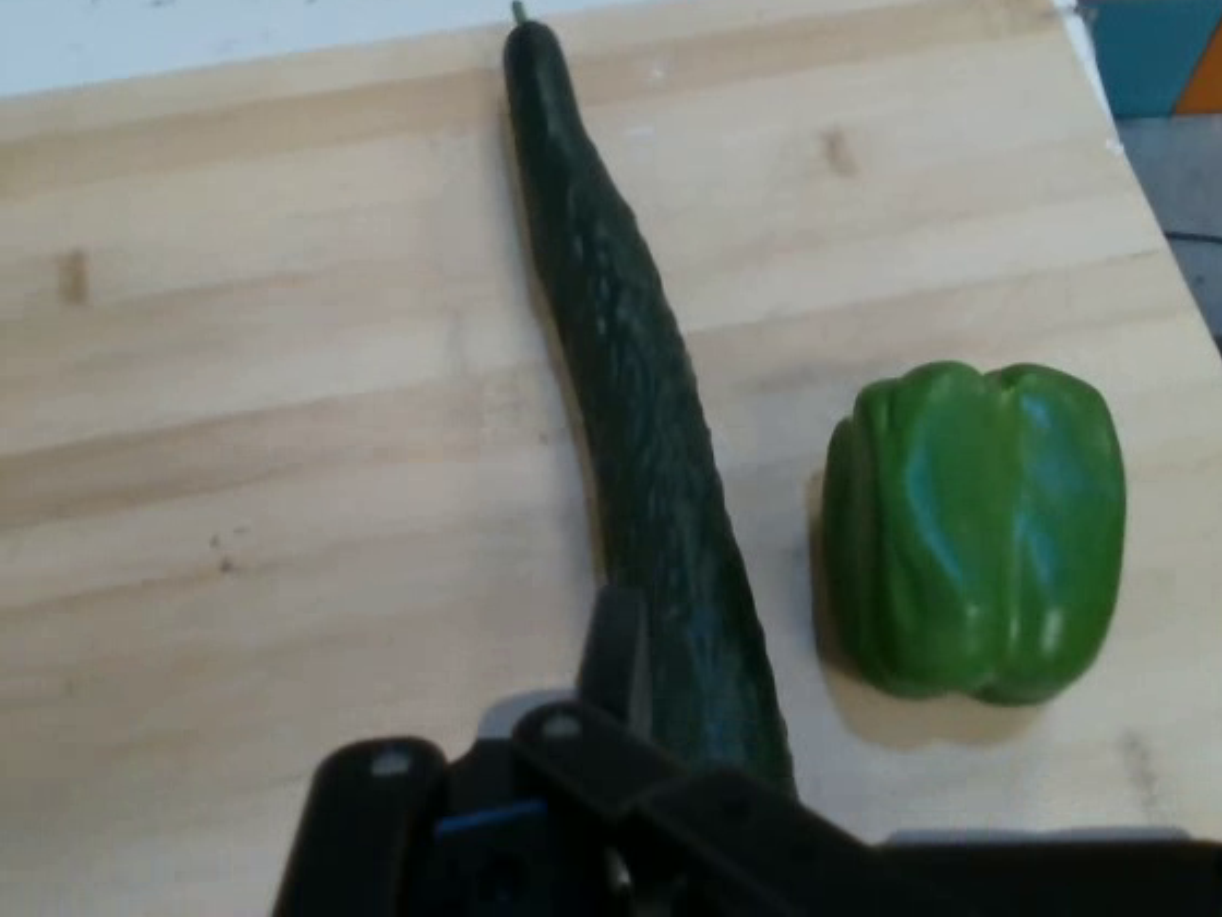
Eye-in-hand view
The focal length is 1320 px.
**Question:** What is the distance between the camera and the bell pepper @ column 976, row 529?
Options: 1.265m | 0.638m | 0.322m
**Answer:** 0.322m

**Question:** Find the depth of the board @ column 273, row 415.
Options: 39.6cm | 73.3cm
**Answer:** 39.6cm

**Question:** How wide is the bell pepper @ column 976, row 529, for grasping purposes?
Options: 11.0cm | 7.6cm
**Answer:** 7.6cm

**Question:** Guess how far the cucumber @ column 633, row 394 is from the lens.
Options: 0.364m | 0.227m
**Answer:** 0.364m

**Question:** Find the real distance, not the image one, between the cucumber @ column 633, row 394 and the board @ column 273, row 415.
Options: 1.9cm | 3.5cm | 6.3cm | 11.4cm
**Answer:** 11.4cm

